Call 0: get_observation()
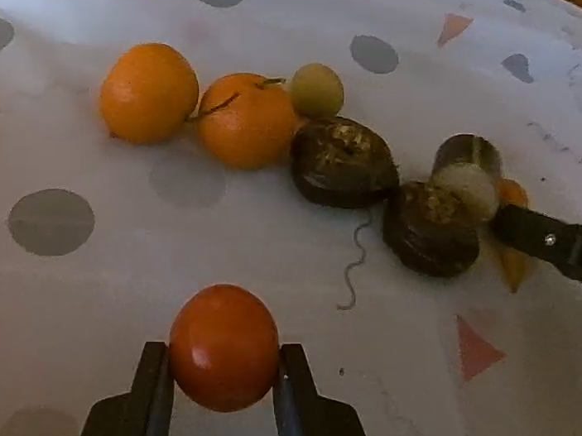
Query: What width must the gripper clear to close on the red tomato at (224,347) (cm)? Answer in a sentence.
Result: I'd estimate 2.5 centimetres.
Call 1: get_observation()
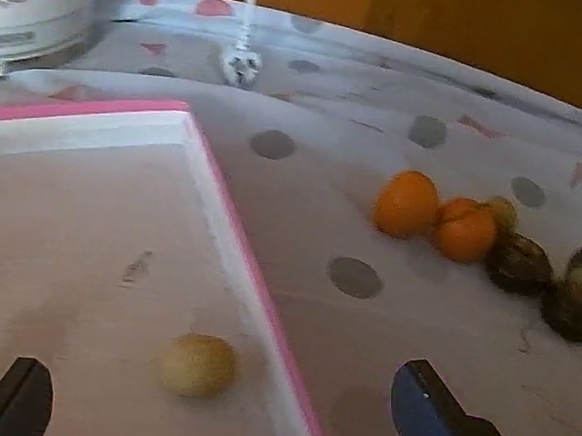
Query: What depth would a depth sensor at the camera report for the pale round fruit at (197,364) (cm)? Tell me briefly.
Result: 18.0 centimetres or so.
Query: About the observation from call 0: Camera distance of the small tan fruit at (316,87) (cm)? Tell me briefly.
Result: Approximately 22.5 centimetres.
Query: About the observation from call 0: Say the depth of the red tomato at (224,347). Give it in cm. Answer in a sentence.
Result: I'd estimate 10.7 centimetres.
